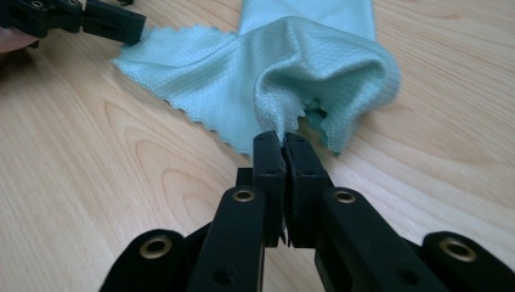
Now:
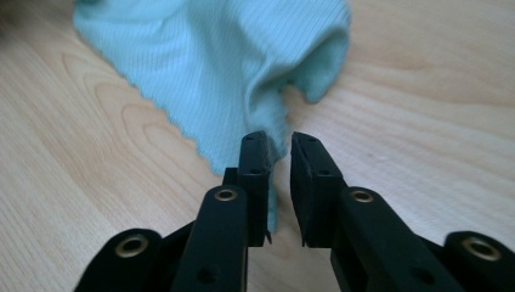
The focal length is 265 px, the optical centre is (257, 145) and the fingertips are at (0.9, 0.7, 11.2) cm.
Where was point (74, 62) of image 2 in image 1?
[116, 112]
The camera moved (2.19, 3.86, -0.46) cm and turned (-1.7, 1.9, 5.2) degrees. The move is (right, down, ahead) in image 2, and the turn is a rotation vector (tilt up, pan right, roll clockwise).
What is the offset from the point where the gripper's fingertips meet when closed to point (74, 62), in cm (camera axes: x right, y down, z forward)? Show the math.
Same point in image 1: (116, 112)
Lens distortion: small
Without the rotation = (116, 112) rotated by (1.7, -1.9, -5.2) degrees = (101, 117)
Shift in y = 117 - 62 = 55 px
Pixels from centre = 117 - 145 = -28 px
Depth = (focal length × move down - pixels from centre × move ahead) / shift = (265 × 3.86 - (-28) × (-0.46)) / 55 = (1022.9 - 12.88) / 55 = 1010.02 / 55 = 18.4 cm
Right of the camera = (x - centre x) × depth / focal length = (74 - 257) × 18.4 / 265 = -12.7 cm
Down from the camera = (y - centre y) × depth / focal length = (62 - 145) × 18.4 / 265 = -5.8 cm
From the fingertips = (right, down, depth) - fingertips = (-12.7, -5.8, 18.4) - (0.9, 0.7, 11.2) = (-13.6, -6.5, 7.2) cm
Would the fingertips close on that exact spot? no
